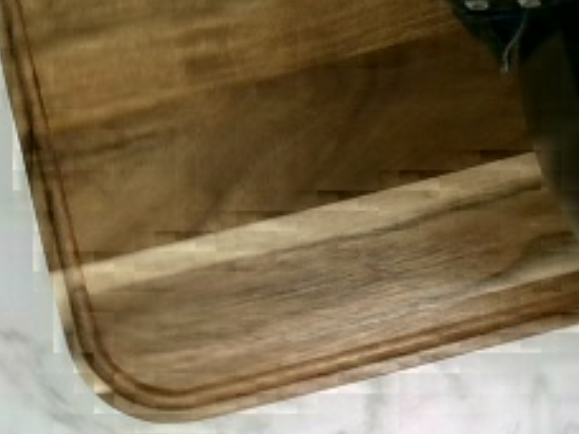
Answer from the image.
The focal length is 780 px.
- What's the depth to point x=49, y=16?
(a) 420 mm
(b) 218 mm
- a
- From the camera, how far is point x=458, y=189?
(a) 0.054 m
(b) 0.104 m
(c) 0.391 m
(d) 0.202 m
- c
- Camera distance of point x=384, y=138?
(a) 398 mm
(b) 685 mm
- a
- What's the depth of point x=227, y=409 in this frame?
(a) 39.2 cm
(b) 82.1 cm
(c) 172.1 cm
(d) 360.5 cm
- a
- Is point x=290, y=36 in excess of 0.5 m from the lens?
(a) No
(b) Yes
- a
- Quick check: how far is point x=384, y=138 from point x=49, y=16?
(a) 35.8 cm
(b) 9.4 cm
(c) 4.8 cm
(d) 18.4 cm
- d
